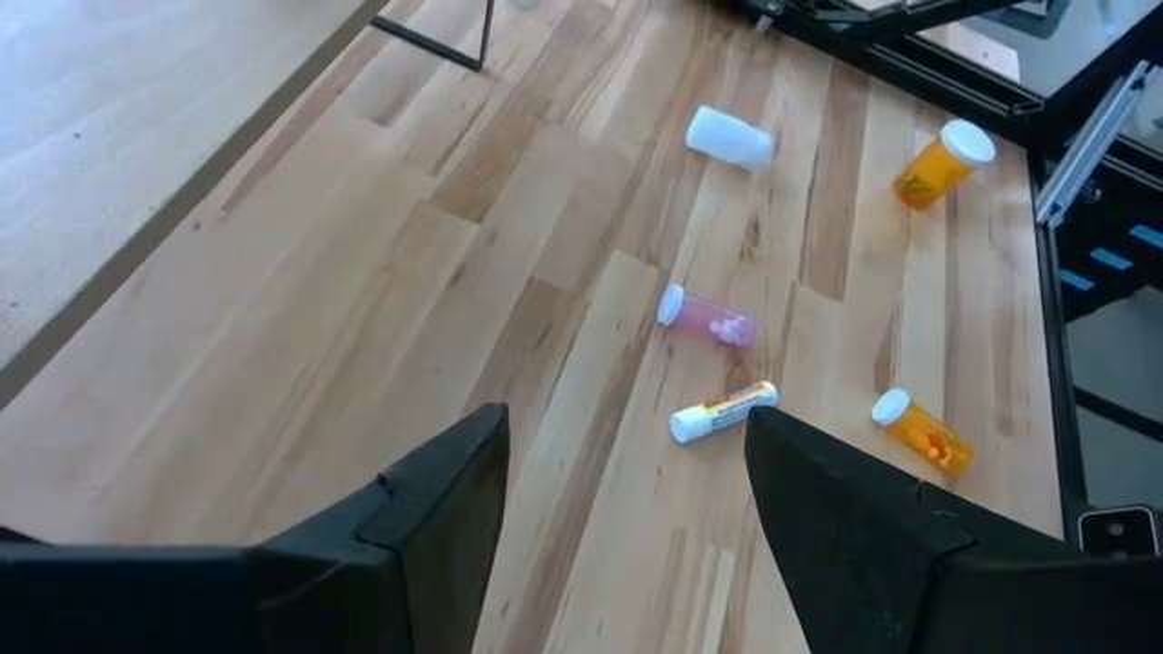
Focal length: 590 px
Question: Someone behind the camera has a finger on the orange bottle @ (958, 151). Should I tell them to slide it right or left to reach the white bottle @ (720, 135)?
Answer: left

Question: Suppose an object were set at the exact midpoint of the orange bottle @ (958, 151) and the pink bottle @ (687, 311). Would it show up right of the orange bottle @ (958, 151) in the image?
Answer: no

